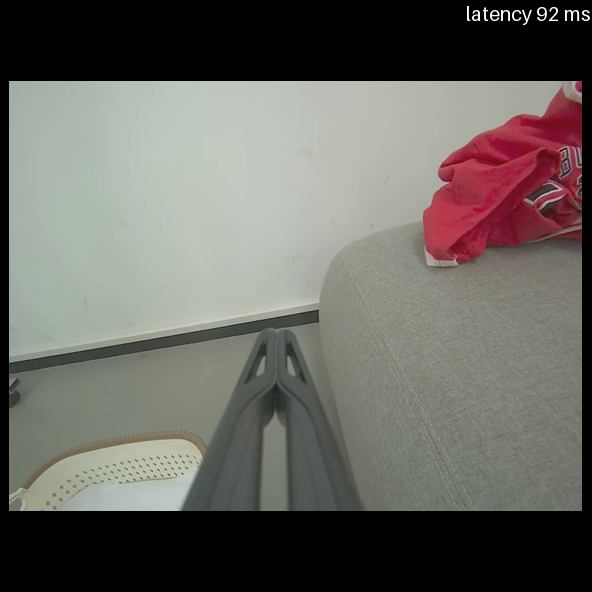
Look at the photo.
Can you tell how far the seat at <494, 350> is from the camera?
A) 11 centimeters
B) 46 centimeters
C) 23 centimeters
C
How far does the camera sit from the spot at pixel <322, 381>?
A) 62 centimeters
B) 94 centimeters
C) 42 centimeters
A
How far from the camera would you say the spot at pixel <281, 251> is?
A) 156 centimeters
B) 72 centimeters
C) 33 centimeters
B
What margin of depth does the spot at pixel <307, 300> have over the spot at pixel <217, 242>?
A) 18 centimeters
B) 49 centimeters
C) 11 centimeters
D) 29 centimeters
C
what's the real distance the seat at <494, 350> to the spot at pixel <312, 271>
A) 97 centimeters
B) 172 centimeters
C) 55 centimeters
C
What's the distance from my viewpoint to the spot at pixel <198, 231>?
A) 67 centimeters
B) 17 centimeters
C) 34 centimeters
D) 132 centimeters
A
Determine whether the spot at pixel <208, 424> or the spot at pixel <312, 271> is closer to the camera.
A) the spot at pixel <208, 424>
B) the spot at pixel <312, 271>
A
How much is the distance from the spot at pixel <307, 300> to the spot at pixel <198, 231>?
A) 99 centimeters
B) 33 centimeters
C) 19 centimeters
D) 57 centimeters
B
